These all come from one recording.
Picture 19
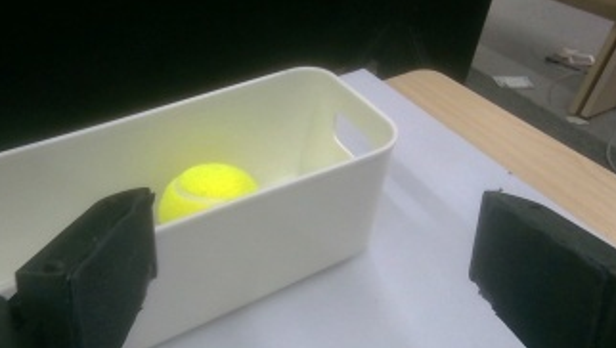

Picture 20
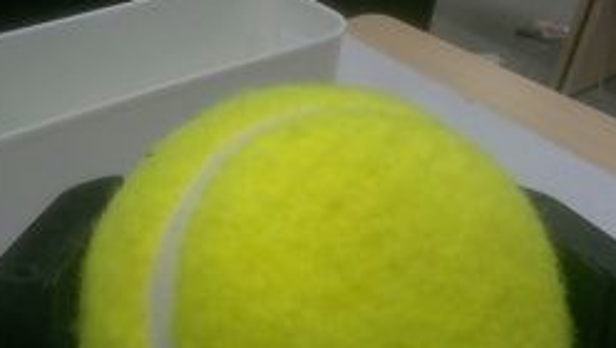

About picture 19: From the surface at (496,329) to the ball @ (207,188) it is 7.3 inches.
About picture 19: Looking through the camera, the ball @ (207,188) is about 9.3 inches away.
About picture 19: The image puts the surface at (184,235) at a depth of 7.2 inches.
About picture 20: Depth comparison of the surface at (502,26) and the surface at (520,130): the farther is the surface at (502,26).
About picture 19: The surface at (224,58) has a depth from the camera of 47.2 inches.
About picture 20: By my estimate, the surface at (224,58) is 13.3 inches from the camera.
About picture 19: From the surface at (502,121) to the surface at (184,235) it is 14.5 inches.
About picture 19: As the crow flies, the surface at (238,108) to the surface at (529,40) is 84.6 inches.
